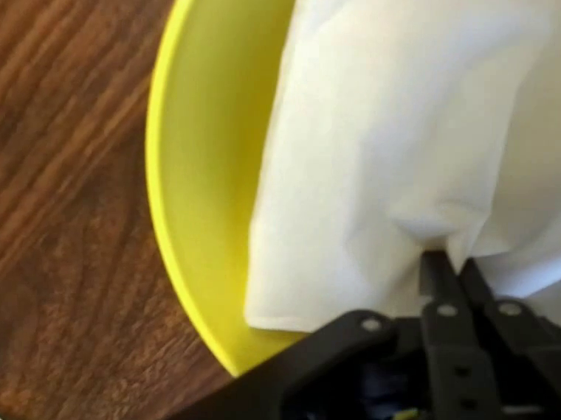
Operator: Checking: how far is pixel x=528, y=85 from my camera right now? Report lengths in centimeters. A rough figure will do. Number only.
Robot: 15
Operator: Is pixel x=119, y=315 in excess of 49 cm from the lens? Answer yes or no.
Robot: No
Operator: depth from camera for pixel x=20, y=150
Report lengths in centimeters. A rough figure will do. Number only.
Robot: 21
Operator: For my depth test, please say which of pixel x=183, y=54 and pixel x=131, y=97 is the farther object.
Robot: pixel x=131, y=97
Operator: How much distance separates the camera from pixel x=201, y=364? Report lengths in centimeters. A rough figure will do. Number only.
Robot: 23
Operator: Pixel x=183, y=54 is how far from pixel x=528, y=85? Report lengths in centimeters. A rough figure will do. Number only.
Robot: 10
